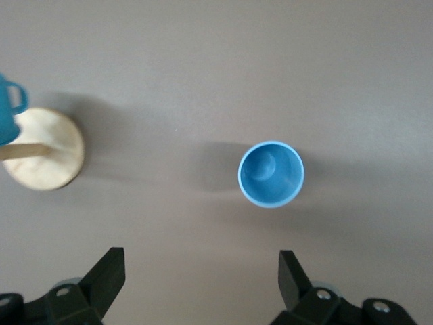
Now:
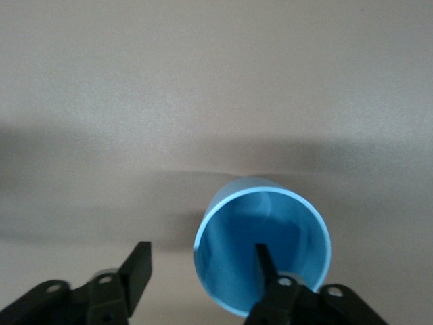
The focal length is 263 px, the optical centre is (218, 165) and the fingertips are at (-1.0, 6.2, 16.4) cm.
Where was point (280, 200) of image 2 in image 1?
[281, 157]
